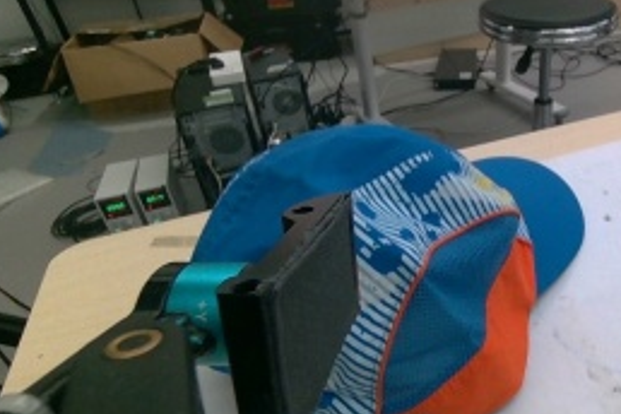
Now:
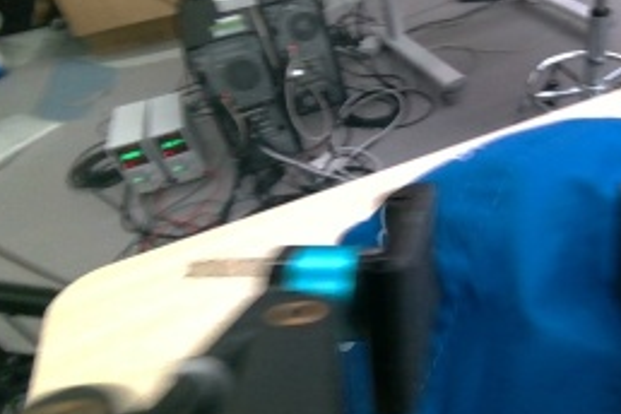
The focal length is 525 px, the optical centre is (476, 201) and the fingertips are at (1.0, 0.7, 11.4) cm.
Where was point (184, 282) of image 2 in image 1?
[149, 249]
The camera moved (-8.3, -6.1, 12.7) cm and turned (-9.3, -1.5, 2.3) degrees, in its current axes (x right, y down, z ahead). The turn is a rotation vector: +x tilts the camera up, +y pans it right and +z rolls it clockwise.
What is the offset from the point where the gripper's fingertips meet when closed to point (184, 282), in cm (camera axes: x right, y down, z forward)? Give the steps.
In image 1: (149, 249)
Lens distortion: small
With the camera's turn undone = (149, 249) rotated by (9.3, 1.5, -2.3) degrees = (169, 176)
Shift in y = 176 - 282 = -106 px
Pixels from centre = 176 - 201 = -25 px
Depth = (focal length × move down - pixels from centre × move ahead) / shift = (525 × (-6.1) - (-25) × 12.7) / (-106) = (-3202.5 - (-317.5)) / (-106) = -2885 / (-106) = 27.2 cm
Right of the camera ≈ -15.3 cm
Down from the camera ≈ 4.2 cm
Offset = (right, down, depth) - fingertips = (-15.3, 4.2, 27.2) - (1.0, 0.7, 11.4) = (-16.3, 3.5, 15.8) cm
If I closed now, would that point be between the fingertips? no
